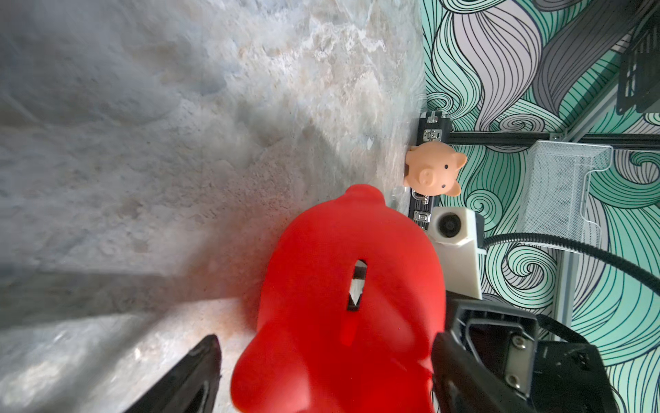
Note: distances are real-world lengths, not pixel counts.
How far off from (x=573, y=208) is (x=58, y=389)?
944 mm

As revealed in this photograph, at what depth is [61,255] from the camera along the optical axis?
6.8cm

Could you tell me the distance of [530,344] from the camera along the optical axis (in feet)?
0.456

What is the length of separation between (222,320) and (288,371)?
2.21 inches

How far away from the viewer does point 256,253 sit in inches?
5.48

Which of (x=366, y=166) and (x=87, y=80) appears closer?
(x=87, y=80)

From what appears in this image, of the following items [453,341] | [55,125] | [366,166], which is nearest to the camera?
[55,125]

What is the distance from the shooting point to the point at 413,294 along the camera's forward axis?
0.321 ft

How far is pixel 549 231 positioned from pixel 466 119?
0.382 metres

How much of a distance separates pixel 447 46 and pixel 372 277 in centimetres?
62.3

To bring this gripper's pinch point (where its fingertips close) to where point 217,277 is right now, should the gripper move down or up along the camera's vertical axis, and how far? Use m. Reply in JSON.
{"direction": "up", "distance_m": 0.019}

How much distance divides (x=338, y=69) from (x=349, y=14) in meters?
0.046

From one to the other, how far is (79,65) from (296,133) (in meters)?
0.105

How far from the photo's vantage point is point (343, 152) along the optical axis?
22.4 cm

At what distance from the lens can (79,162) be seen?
0.225 ft

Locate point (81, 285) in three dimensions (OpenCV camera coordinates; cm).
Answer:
(-7.7, 2.2, 7.3)

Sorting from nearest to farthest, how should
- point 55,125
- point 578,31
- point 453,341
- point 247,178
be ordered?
point 55,125
point 453,341
point 247,178
point 578,31

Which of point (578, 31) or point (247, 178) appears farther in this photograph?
point (578, 31)

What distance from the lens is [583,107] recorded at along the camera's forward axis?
1.954 ft

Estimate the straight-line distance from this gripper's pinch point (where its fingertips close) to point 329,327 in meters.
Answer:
0.006

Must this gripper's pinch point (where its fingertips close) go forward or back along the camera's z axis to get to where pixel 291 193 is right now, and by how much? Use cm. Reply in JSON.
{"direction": "forward", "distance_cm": 6.6}

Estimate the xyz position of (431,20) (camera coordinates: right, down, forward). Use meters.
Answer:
(0.221, -0.369, 0.478)

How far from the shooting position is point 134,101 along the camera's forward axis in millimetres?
78

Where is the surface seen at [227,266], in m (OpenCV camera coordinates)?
(-0.051, 0.027, 0.121)

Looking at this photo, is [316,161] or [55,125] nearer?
[55,125]

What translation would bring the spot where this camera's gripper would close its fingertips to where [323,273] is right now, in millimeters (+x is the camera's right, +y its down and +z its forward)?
(-1, -25, 6)

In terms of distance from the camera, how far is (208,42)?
0.097 metres
